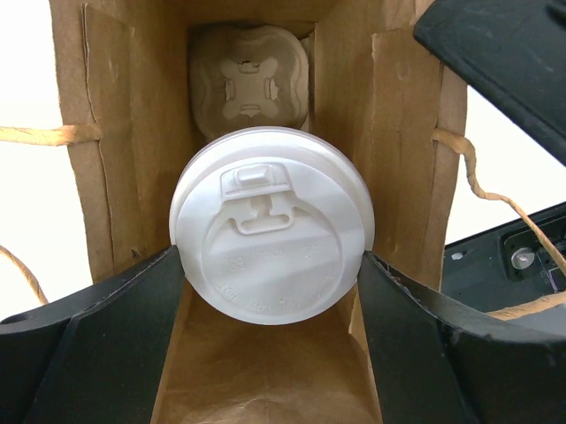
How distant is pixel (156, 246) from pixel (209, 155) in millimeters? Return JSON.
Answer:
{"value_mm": 61}
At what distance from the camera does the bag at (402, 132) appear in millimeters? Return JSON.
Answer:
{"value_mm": 147}
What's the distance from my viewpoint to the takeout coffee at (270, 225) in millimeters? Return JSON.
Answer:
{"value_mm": 131}
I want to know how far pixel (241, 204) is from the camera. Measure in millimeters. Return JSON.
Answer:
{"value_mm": 127}
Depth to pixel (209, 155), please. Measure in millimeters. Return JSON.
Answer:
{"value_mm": 123}
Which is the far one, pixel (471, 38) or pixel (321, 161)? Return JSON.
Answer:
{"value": "pixel (321, 161)"}
